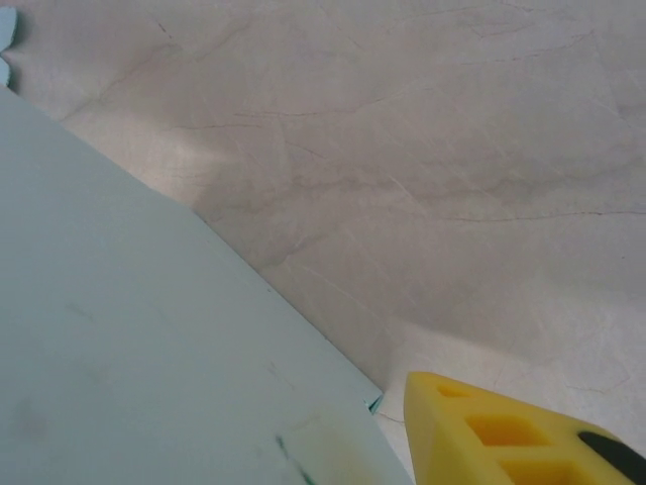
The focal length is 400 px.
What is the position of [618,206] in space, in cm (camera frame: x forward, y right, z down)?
(16.0, 12.3, -1.5)

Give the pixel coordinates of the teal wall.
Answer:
(132, 345)

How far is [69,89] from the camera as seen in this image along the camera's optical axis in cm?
29.5

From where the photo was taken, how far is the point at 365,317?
19.4cm

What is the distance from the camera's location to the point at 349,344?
0.196m

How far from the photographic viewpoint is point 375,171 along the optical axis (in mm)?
200

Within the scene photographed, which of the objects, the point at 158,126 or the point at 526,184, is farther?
the point at 158,126

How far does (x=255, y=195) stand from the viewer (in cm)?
22.4

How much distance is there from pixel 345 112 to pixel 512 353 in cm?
14.1

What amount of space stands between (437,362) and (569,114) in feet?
0.404

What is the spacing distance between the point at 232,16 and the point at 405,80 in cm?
12.2

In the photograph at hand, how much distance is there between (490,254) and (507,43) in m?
0.099

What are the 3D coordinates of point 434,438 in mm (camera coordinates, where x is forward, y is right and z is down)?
(67, 20, 33)

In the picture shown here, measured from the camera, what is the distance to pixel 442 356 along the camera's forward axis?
17.9cm

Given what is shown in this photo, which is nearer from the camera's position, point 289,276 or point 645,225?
point 645,225

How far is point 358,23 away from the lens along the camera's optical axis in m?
0.212

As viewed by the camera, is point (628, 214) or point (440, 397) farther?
point (628, 214)

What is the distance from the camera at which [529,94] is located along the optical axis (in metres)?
0.177
